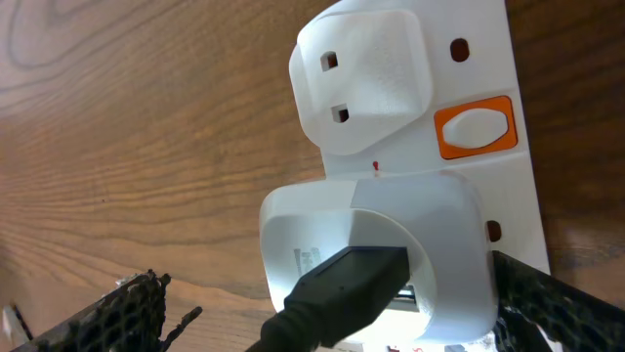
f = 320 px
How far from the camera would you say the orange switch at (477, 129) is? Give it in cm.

Roughly 9.4 centimetres from the viewpoint.

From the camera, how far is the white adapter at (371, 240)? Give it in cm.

I'd say 7.9 centimetres.

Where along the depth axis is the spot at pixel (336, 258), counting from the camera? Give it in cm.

The depth is 7.4 centimetres.

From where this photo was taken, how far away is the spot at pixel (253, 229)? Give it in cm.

Depth: 18.3 centimetres.

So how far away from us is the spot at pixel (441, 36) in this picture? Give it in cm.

I'd say 9.3 centimetres.

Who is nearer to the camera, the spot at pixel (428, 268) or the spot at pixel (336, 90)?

The spot at pixel (428, 268) is nearer the lens.

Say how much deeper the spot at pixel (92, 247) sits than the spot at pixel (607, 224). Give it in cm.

Looks like 19.7 centimetres.

